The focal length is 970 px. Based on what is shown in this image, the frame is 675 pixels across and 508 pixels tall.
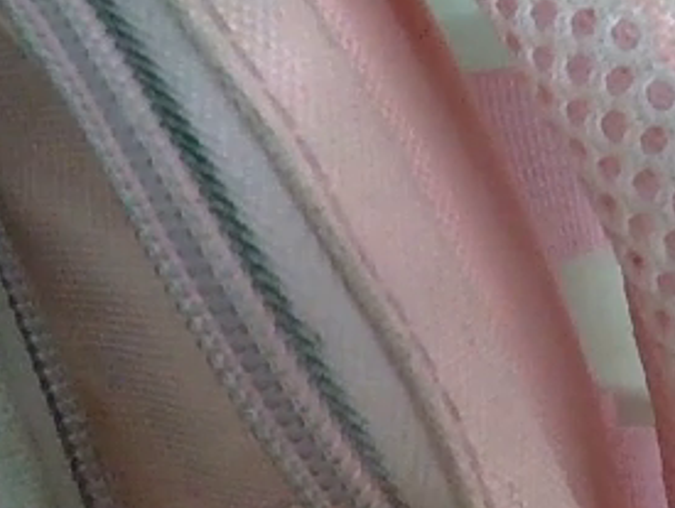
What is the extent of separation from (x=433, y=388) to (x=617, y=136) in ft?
0.096

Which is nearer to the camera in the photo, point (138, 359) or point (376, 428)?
point (376, 428)

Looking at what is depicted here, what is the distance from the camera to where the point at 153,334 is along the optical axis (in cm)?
10.4

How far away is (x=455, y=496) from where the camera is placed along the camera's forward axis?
8.0 cm

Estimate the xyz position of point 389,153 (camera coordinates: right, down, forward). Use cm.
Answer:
(0.5, -0.9, 8.5)

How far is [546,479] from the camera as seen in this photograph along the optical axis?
0.082 meters

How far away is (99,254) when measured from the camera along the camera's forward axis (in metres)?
0.106

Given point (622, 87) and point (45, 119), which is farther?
point (45, 119)

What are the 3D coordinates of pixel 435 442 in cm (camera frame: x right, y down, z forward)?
(0.8, 1.6, 8.0)

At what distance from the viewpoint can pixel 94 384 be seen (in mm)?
106

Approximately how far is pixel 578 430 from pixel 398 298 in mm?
35

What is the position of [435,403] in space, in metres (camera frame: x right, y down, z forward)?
(0.008, 0.012, 0.079)

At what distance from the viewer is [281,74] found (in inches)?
3.21

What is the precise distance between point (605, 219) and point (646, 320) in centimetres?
1.0

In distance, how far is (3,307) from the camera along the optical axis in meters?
0.106

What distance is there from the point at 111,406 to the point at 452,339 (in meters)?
0.042

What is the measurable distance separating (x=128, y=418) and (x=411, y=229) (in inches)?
1.61

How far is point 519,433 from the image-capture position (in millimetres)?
82

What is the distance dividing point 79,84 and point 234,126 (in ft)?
0.046

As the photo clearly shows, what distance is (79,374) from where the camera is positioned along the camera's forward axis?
0.107 meters
